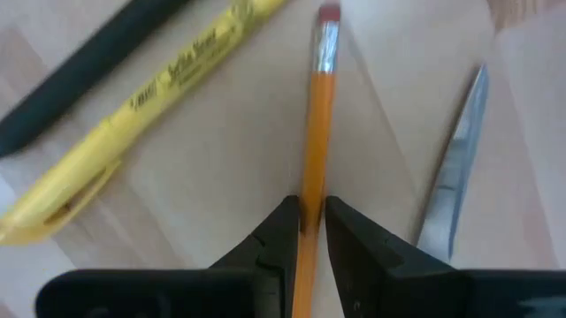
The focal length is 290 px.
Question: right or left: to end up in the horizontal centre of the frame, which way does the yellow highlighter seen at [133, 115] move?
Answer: right

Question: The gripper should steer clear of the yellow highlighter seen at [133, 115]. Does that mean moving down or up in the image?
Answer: down

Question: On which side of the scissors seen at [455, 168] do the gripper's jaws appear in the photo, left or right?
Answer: left

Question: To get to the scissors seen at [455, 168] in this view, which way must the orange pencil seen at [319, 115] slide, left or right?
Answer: right

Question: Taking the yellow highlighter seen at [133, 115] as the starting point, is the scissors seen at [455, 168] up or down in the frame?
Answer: down

